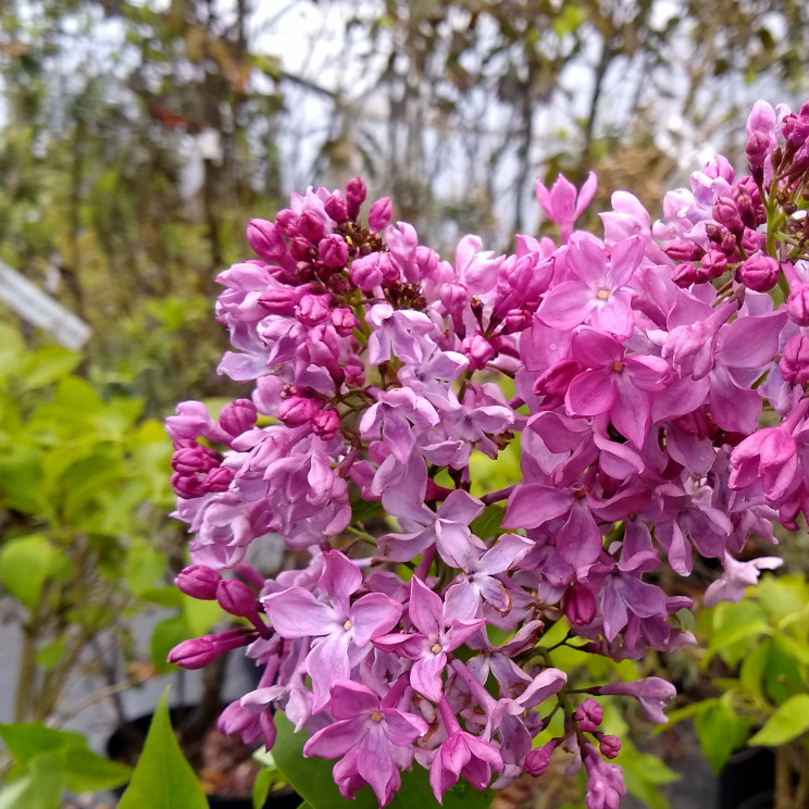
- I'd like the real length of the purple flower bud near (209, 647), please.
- 0.6 inches
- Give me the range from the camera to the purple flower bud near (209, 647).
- 8.5 inches
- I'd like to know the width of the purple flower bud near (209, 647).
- 0.2 inches
